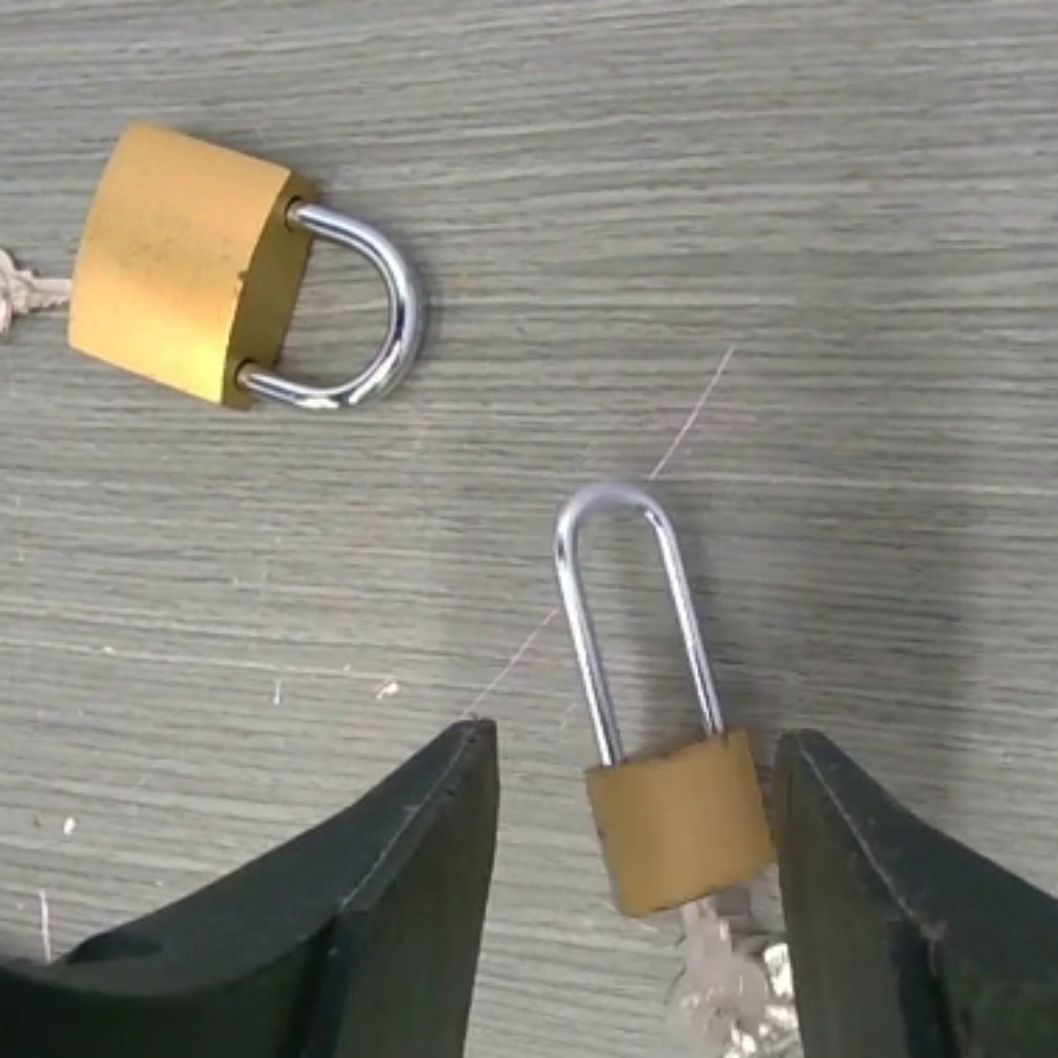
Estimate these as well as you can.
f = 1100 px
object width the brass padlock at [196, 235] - 4.6 cm
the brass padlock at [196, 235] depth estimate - 20.9 cm
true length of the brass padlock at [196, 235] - 7.2 cm
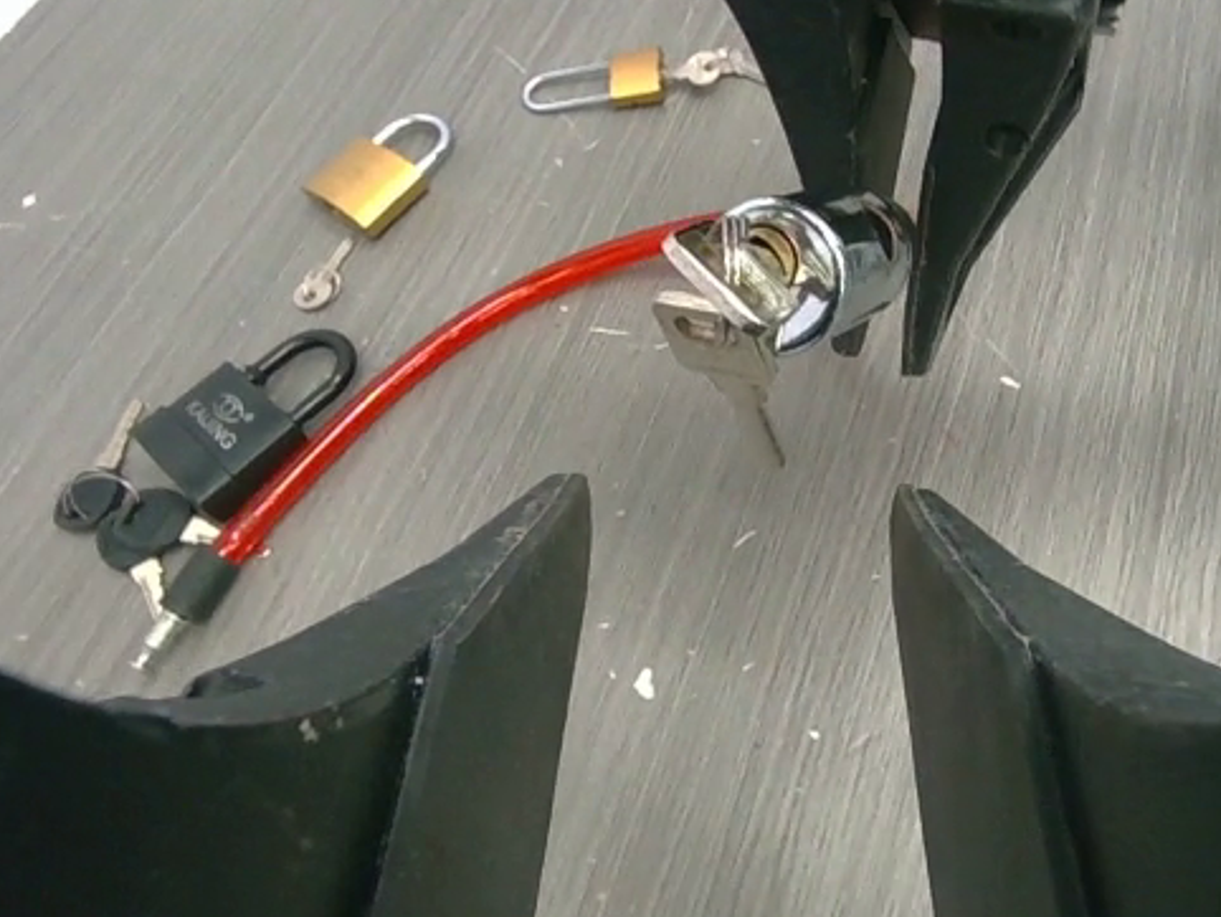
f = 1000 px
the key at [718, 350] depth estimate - 15.3 cm
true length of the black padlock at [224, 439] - 8.8 cm
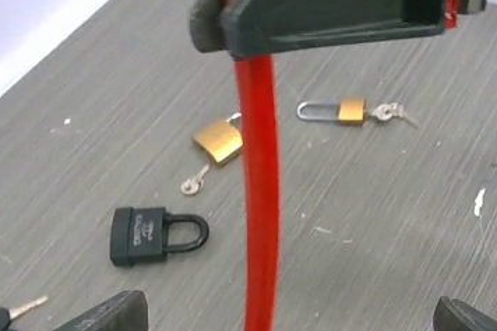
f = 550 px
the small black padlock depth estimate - 50.4 cm
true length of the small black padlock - 8.8 cm
